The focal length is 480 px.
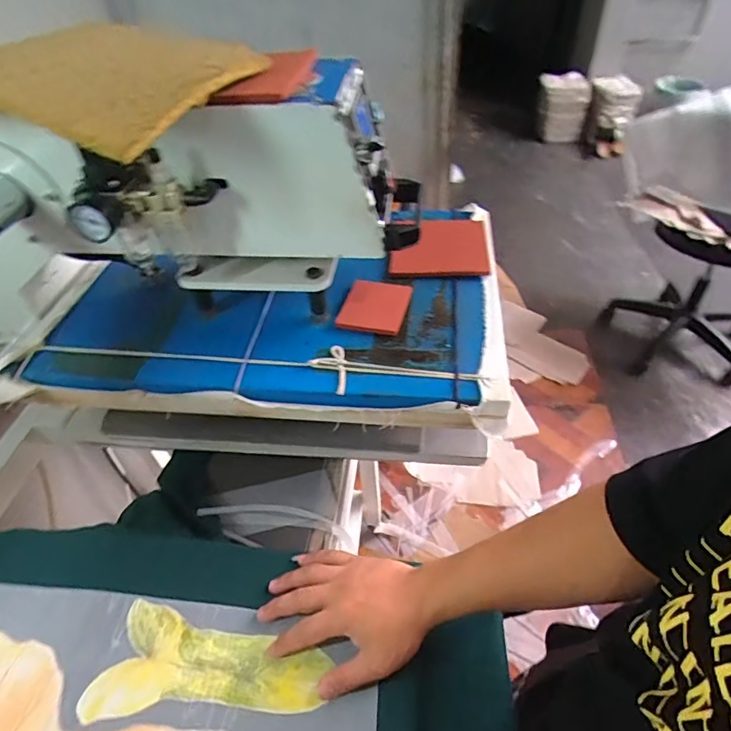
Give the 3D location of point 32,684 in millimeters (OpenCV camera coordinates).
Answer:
(-311, 298, 446)

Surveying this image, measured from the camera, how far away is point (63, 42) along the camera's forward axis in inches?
18.23

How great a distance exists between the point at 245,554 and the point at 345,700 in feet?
0.59

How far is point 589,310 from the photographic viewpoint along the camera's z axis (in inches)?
81.09

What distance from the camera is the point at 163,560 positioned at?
0.53m

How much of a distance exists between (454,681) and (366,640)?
102 mm

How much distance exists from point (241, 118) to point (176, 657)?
51.3 cm

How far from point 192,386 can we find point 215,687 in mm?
300

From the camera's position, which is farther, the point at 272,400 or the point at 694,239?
the point at 694,239

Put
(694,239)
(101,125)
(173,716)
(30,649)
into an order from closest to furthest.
1. (101,125)
2. (173,716)
3. (30,649)
4. (694,239)

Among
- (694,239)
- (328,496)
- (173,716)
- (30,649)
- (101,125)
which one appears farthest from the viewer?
(694,239)

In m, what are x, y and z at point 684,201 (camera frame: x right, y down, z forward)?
(1.109, -0.569, 1.664)

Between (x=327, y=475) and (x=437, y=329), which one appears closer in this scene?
(x=437, y=329)

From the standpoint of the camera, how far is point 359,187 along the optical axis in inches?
18.96

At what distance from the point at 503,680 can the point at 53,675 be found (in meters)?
0.42

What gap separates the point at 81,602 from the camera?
49.4 centimetres

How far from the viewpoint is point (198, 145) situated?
1.539 ft

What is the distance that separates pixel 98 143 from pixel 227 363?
0.26 meters

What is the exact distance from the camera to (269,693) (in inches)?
17.08

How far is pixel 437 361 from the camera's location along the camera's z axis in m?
0.55

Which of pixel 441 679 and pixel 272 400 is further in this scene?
pixel 272 400

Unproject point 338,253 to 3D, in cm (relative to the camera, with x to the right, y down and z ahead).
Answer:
(-3.0, -12.6, 53.8)

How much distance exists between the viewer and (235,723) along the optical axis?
419 millimetres
